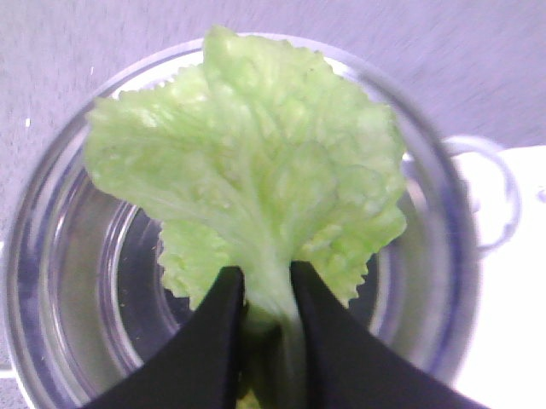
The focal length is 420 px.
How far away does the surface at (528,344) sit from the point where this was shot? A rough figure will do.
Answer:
32cm
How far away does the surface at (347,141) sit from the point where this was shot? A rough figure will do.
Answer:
13cm
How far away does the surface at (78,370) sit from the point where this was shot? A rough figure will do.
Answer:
20cm
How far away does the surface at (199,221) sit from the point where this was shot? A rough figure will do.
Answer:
12cm
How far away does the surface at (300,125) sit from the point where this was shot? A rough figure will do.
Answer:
13cm
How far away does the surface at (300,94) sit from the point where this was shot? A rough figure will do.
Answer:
13cm
